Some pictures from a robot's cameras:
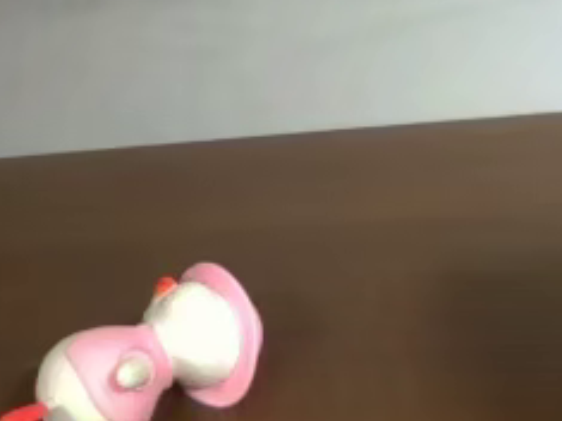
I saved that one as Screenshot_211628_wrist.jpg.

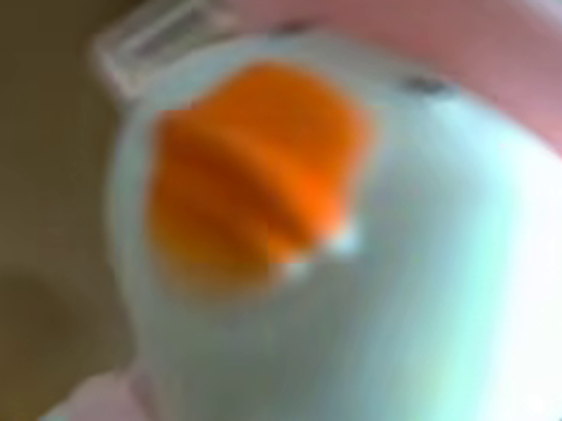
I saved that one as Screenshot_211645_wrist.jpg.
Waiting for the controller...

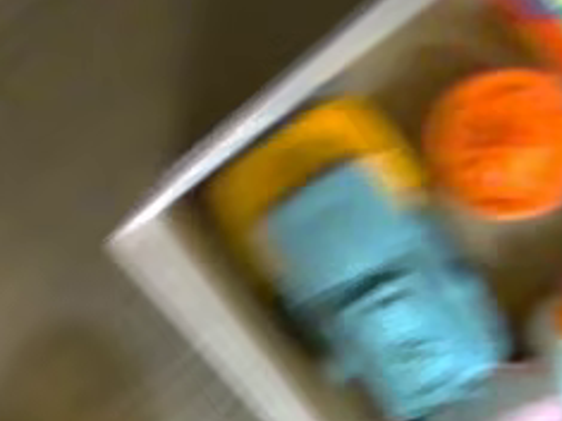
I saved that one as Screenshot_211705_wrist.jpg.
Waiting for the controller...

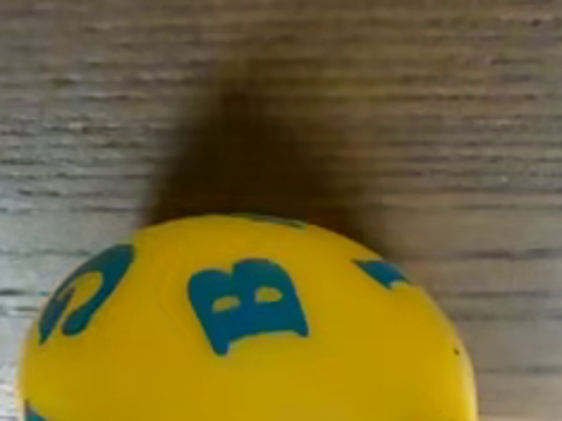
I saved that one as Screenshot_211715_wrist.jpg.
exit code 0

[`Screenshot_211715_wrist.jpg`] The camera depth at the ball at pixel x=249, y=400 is 7.1cm.
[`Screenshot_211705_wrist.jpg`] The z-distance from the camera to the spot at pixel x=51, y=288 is 30.1cm.
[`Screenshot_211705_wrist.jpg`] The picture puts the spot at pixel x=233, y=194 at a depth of 26.2cm.
